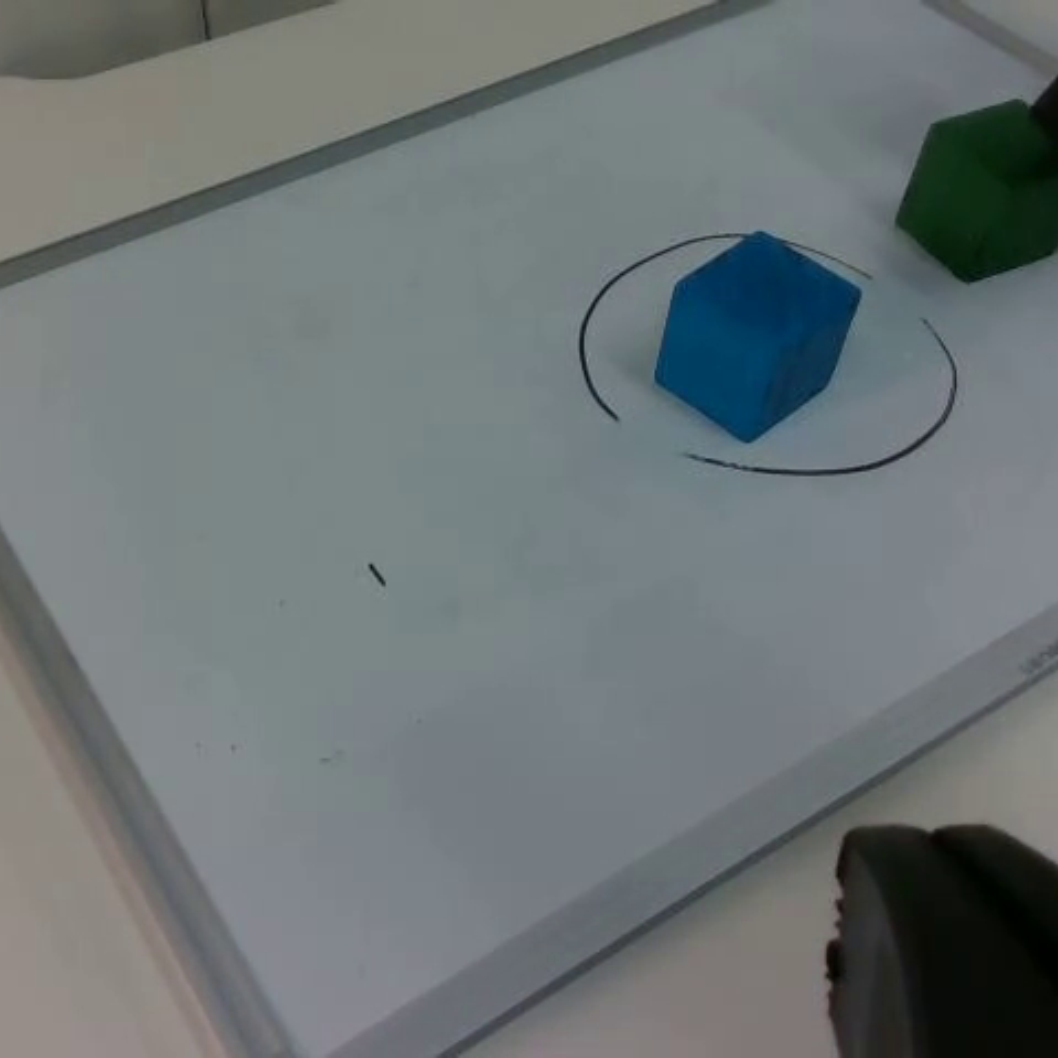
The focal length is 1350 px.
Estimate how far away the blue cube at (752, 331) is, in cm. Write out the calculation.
Real size: about 7.0 cm
Endpoints: (703, 415), (801, 251)
Size in pixels = sqrt((801 - 703)^2 + (415 - 251)^2) = 191 px
Distance = focal length * real size / size in pixels = 1350 * 7.0 / 191 = 49.5 cm
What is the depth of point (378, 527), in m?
0.50
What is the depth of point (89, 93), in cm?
68.9
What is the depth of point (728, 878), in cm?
40.9
